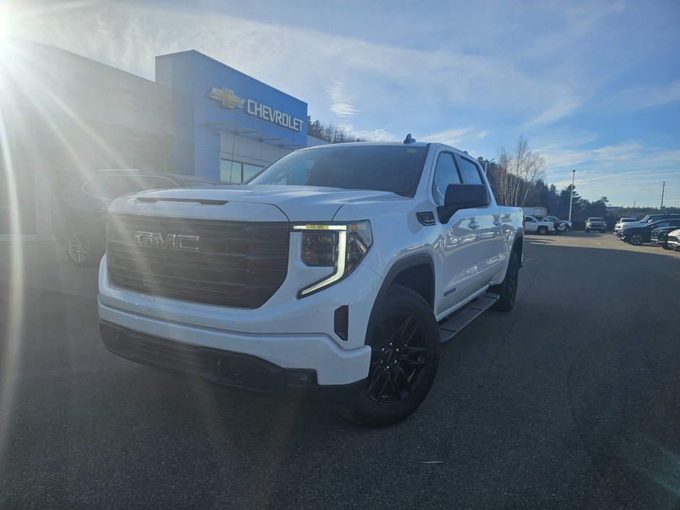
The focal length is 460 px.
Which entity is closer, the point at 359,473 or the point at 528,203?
the point at 359,473

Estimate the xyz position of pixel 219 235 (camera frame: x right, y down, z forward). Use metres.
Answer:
(-0.64, -0.10, 2.43)

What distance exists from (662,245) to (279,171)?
82.8 ft

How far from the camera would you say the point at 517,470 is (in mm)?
2445

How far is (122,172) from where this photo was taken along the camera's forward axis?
8.05 meters

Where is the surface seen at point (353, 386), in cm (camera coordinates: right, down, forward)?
(7, 68, 238)

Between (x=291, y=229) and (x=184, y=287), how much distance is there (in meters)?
0.74

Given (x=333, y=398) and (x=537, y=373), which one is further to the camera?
(x=537, y=373)

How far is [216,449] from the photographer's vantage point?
101 inches

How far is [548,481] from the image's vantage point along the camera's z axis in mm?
2357

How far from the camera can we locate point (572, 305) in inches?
271

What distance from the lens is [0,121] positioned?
11.7m

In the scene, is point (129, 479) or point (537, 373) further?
point (537, 373)

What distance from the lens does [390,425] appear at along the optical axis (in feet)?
9.32

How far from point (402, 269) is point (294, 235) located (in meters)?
0.78

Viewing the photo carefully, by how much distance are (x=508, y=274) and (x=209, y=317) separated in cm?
459

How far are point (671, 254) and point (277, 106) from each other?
1857 centimetres

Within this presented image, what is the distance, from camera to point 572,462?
8.32 feet

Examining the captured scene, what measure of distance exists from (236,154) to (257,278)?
1885 centimetres

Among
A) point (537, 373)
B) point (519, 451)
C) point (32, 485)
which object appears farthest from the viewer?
point (537, 373)

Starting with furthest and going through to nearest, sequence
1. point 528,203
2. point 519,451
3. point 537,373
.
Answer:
point 528,203, point 537,373, point 519,451

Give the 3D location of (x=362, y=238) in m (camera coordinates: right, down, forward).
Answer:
(0.12, -0.09, 2.45)

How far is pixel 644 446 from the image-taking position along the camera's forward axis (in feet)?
8.96
